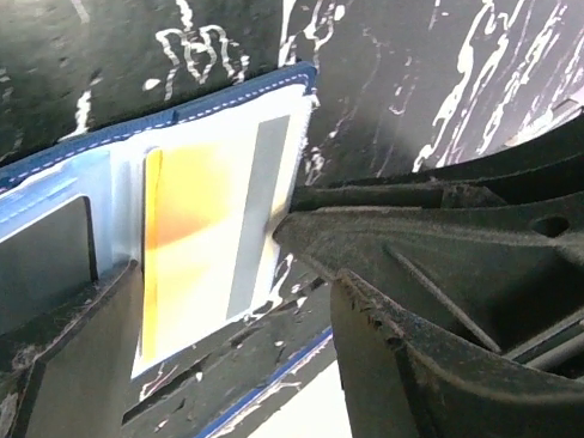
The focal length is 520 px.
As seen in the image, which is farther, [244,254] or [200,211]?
[244,254]

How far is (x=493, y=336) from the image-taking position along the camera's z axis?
17.0 cm

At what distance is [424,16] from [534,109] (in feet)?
0.992

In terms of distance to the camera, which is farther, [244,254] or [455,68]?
[455,68]

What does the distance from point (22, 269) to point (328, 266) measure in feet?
0.314

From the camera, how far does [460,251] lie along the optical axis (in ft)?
0.535

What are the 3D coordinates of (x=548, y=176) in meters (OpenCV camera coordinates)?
(0.083, -0.014, 0.176)

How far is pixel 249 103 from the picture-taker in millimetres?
143

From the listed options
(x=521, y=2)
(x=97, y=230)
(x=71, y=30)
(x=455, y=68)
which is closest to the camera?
(x=71, y=30)

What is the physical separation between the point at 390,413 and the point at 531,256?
0.089 meters

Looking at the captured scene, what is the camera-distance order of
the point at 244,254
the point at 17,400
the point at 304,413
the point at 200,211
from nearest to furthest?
the point at 17,400
the point at 200,211
the point at 244,254
the point at 304,413

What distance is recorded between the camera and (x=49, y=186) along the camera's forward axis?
10.8 cm

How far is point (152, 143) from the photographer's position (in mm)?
125

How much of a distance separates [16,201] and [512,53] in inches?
12.19

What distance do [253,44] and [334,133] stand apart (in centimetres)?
7.2

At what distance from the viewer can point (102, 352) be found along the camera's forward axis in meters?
0.106

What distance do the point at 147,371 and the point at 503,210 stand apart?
0.447 ft

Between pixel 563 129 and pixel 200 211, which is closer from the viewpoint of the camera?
pixel 200 211

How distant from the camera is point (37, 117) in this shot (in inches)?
3.95

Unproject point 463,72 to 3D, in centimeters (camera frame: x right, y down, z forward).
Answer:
(8.9, -7.7, 27.9)

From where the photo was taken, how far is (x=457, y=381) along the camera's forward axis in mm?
70

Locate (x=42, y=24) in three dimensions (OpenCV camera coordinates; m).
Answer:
(-0.046, -0.036, 0.091)

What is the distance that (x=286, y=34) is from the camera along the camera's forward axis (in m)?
0.148
